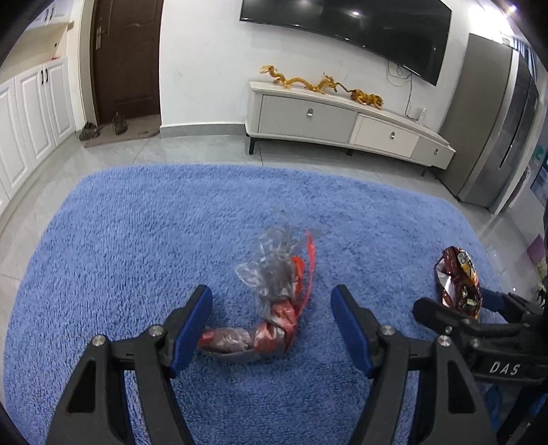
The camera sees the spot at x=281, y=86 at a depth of 41 inches.
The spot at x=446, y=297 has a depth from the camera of 5 inches.
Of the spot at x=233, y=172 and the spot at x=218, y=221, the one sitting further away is the spot at x=233, y=172.
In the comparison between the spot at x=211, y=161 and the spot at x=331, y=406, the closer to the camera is the spot at x=331, y=406.
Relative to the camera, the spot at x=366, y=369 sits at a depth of 2 inches.
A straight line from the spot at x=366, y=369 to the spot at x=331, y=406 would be 2 inches long.
